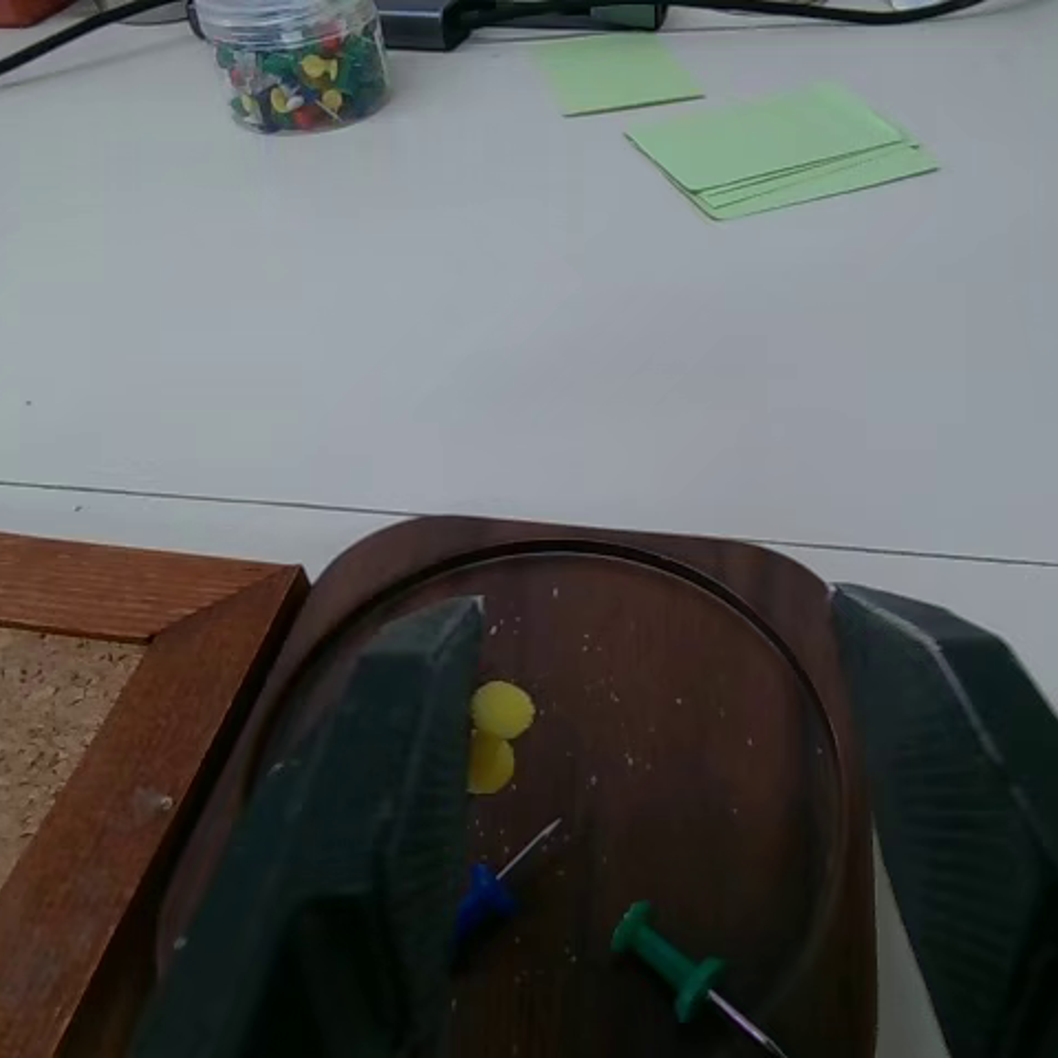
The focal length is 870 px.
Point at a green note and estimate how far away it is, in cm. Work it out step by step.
Position in the image: (611, 71)
Opposite edges: (550, 80), (678, 62)
Apparent size = sqrt((678 - 550)**2 + (80 - 62)**2) = 129 px
Actual size ~ 5.5 cm
Distance from the camera = focal length * actual size / apparent size = 870 * 5.5 / 129 = 37.1 cm
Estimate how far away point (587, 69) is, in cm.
35.6
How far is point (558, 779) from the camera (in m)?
0.131
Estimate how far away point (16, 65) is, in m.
0.370
